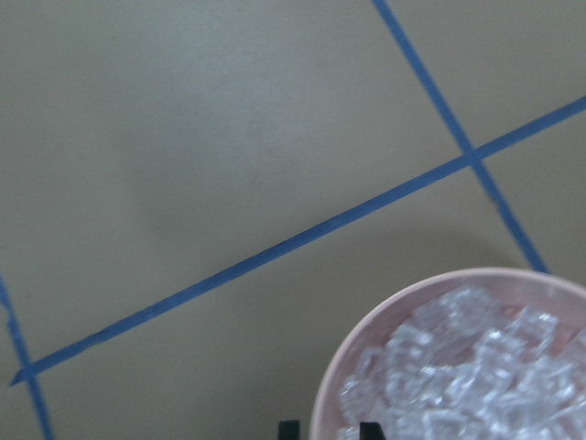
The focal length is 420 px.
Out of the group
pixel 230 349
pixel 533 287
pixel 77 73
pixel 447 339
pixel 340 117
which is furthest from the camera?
pixel 77 73

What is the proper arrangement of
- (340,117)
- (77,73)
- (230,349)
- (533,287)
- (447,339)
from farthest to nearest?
(77,73), (340,117), (230,349), (447,339), (533,287)

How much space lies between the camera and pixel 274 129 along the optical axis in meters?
0.359

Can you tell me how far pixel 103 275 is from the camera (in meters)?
0.353

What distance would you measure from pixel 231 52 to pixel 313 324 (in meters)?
0.245

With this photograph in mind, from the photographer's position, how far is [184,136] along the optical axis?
0.367 meters

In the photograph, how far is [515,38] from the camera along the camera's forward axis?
1.151ft

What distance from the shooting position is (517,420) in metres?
0.255

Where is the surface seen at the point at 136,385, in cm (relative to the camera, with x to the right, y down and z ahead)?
(-12.5, 13.2, 33.5)

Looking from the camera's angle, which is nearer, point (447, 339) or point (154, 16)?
point (447, 339)

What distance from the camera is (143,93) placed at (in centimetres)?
37.8

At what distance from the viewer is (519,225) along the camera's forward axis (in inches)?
12.83

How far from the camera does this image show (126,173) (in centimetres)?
36.6

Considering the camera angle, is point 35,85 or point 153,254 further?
point 35,85

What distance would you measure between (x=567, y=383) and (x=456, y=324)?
7.3 centimetres

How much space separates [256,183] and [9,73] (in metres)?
0.262

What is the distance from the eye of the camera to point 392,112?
351mm

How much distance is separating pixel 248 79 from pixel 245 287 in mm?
179

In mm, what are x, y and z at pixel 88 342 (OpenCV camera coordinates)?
(-168, 101, 345)

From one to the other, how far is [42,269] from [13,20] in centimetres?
24.4

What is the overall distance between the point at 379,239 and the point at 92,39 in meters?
0.319

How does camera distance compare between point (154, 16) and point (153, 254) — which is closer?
point (153, 254)

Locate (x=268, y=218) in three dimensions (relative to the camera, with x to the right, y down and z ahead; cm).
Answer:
(-2.1, 0.0, 34.7)
